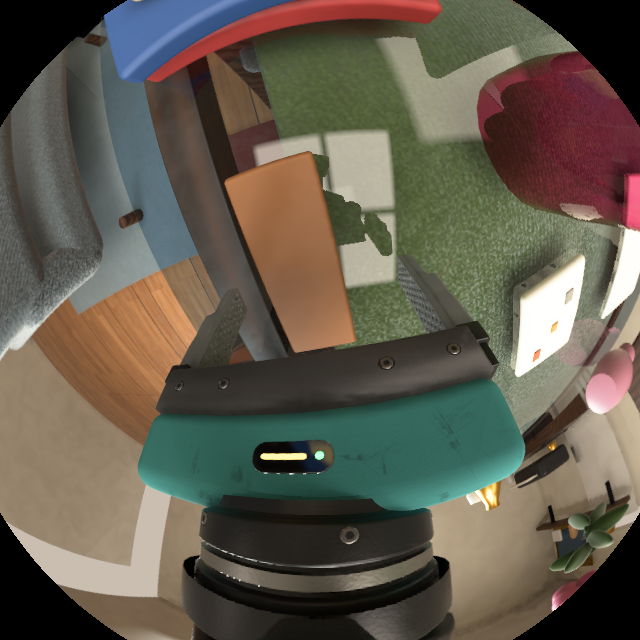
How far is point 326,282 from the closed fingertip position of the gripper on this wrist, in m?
0.02

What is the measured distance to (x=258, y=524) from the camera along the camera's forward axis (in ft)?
0.09

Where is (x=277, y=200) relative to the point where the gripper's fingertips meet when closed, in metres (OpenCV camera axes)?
(-0.025, -0.051, -0.023)

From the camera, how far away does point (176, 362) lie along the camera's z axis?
4.685 feet

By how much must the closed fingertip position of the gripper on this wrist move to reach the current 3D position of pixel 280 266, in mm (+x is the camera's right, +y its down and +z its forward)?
(-26, -13, 6)

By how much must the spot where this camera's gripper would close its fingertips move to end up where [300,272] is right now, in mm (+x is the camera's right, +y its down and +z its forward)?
(-12, -9, 9)

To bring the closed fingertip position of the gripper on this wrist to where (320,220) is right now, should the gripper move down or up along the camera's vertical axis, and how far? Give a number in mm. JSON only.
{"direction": "up", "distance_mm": 39}

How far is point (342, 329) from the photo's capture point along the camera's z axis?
0.19 metres

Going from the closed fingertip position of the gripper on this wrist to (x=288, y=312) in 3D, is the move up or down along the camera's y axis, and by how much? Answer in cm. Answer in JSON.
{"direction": "down", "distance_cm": 1.9}

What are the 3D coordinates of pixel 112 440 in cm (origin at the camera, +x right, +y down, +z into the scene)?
(-405.8, 235.6, 259.4)

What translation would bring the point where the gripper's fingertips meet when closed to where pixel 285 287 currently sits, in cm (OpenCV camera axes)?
(-2.4, 0.1, 1.7)

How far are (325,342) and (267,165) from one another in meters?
0.15

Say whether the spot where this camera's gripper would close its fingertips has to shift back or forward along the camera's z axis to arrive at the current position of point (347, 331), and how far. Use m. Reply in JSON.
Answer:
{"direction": "forward", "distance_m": 0.044}

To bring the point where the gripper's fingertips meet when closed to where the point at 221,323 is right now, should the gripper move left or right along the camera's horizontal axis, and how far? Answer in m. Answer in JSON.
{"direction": "left", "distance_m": 0.055}

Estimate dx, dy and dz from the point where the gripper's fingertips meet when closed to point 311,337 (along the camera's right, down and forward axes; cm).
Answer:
(-0.6, 4.1, 4.8)

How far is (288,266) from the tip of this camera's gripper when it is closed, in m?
0.03

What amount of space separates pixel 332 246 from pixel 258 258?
53mm

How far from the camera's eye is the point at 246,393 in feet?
0.20

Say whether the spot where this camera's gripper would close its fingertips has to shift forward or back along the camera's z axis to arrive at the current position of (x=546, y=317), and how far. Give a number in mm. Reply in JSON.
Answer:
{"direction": "forward", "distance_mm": 29}

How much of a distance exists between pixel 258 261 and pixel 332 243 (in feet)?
0.18
